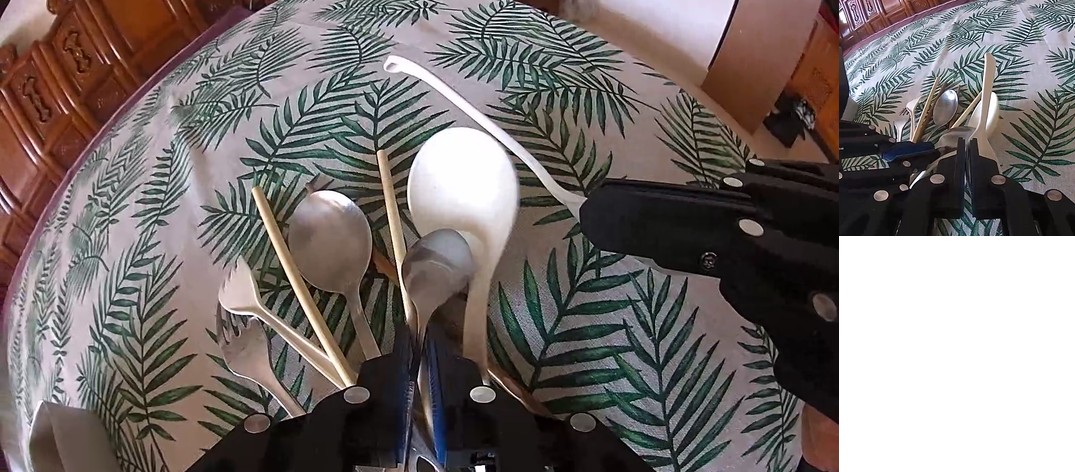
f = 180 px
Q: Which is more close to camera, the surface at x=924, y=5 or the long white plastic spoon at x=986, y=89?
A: the long white plastic spoon at x=986, y=89
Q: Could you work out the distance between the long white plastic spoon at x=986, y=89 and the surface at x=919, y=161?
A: 9.2 cm
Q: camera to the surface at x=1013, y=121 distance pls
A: 19.2 cm
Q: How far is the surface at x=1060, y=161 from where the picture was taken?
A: 14.3 cm
